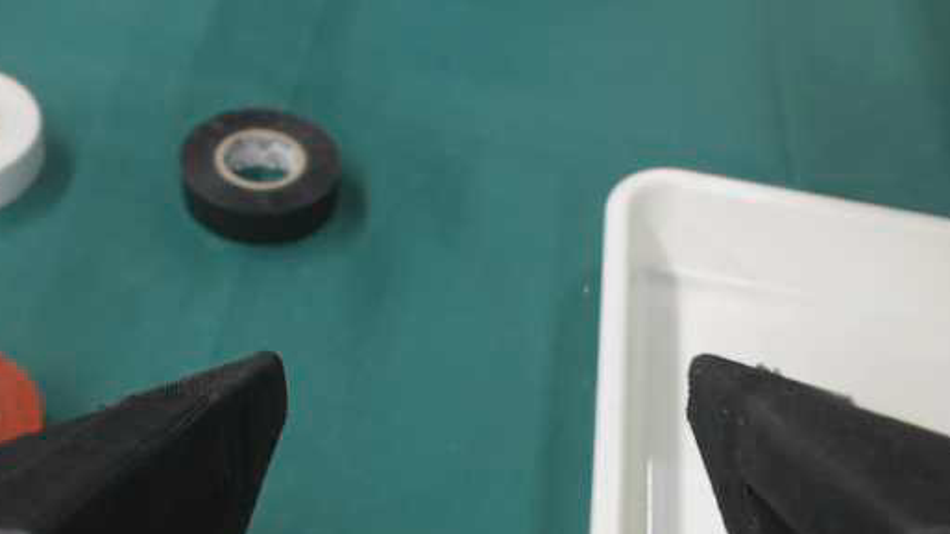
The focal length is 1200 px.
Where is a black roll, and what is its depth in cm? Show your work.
Position in the image: (283, 206)
Edges: (183, 175), (339, 175)
Size in the image = 339 − 183 = 156 px
Real size ≈ 6.2 cm
Depth = focal length × real size / size in the image = 1200 × 6.2 / 156 = 47.7 cm
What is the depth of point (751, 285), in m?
0.518
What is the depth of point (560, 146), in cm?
56.4
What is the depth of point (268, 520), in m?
0.405
